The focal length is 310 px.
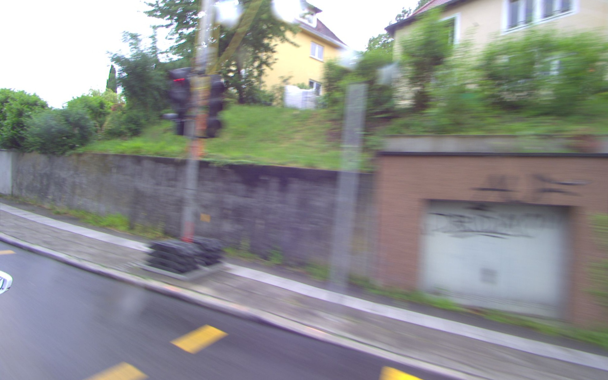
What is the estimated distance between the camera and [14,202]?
35.5 feet

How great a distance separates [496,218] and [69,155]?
11.6 meters

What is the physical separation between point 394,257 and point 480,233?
154 centimetres

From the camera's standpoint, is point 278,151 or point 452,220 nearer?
point 452,220

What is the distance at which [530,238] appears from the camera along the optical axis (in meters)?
5.23

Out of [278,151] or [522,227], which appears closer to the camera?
[522,227]

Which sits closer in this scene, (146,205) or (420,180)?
(420,180)

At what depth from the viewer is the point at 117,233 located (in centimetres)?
755

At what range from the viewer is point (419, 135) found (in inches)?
276

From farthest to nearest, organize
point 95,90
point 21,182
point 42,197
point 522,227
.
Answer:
1. point 95,90
2. point 21,182
3. point 42,197
4. point 522,227

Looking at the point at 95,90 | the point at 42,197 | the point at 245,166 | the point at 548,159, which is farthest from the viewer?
the point at 95,90

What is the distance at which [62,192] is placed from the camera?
978 centimetres

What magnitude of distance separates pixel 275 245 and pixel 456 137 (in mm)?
3973

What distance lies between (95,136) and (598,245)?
43.8ft

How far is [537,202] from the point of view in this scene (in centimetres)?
493

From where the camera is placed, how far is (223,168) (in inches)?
277

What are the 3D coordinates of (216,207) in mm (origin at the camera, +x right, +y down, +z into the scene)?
(-1993, 194, 7003)

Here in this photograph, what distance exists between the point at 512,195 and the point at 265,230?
177 inches

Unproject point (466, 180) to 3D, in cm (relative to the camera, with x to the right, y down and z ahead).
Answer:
(270, -29, 523)

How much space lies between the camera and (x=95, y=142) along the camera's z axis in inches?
456

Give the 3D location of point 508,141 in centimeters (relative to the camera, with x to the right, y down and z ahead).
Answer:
(356, -96, 548)

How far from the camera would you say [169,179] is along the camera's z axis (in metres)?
7.64

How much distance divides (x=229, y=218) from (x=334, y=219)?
2.38 metres
